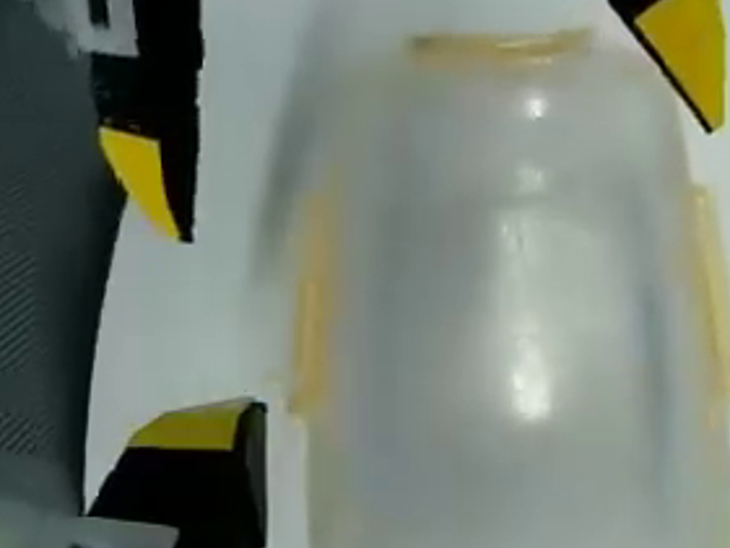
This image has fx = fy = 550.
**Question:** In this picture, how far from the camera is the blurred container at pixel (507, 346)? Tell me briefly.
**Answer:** 204 mm.

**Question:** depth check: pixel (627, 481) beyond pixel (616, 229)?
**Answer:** No

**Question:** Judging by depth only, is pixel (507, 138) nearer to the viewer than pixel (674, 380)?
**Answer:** No

